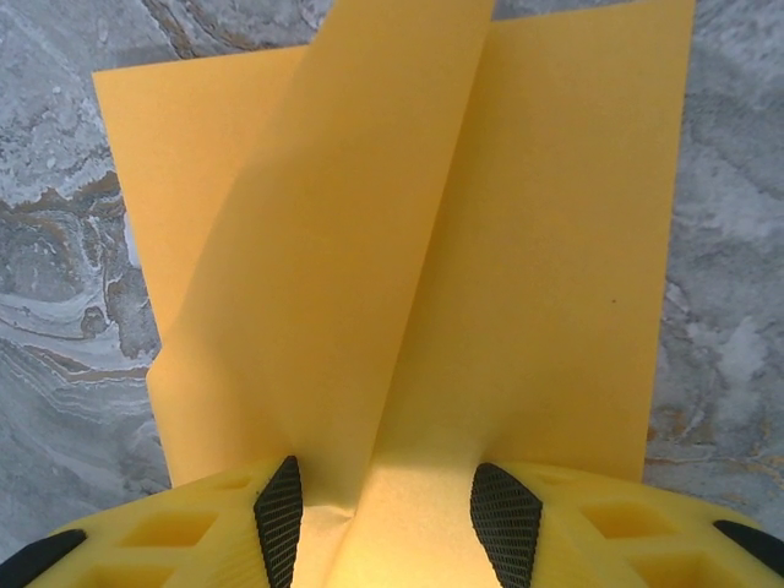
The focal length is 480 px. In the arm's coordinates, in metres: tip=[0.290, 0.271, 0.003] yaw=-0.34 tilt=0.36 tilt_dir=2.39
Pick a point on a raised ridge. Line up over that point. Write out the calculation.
Raised ridge: pixel (369, 245)
Spot straight below the gripper: (399, 474)
Gap right in the image ≈ -0.005 m
Gap up in the image ≈ 0.046 m
Image right, in the arm's axes = (cos(yaw), sin(yaw)) = (cos(-0.34), sin(-0.34)) = (0.943, -0.333)
Image up, in the arm's axes = (-sin(yaw), cos(yaw)) = (0.333, 0.943)
Move = gap right × image right + gap up × image up = -0.005 × (0.943, -0.333) + 0.046 × (0.333, 0.943) = (0.011, 0.045) m
Goal = tip + move = (0.290, 0.271) + (0.011, 0.045) = (0.301, 0.316) m
Distance to move = √(0.011² + 0.045²) = 0.046 m
Lined up before the move (within 0.02 m)? 0.046 ≥ 0.02, so no
